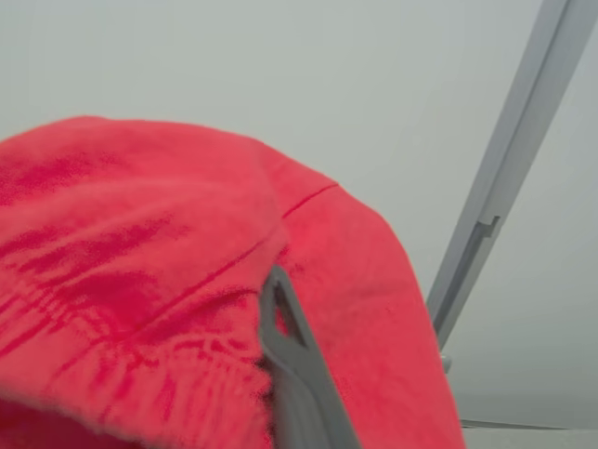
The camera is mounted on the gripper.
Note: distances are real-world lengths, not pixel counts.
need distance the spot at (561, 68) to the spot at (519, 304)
350 millimetres.
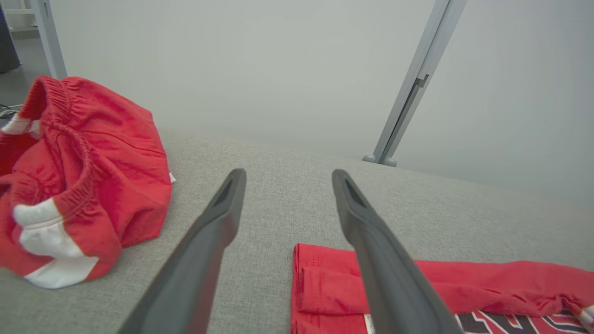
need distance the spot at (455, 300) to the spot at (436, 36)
593 millimetres.
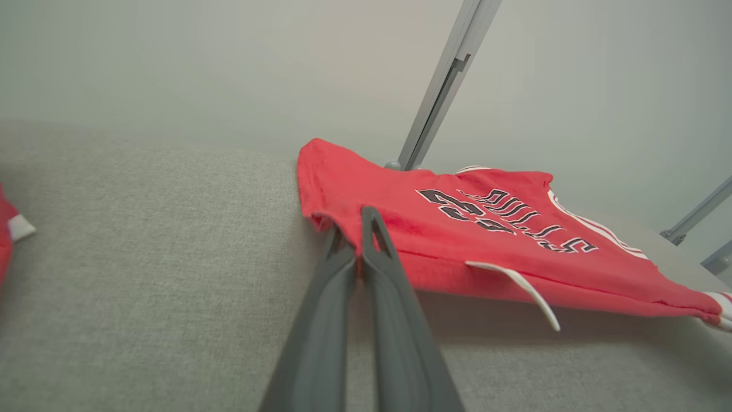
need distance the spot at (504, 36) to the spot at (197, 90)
594 millimetres.
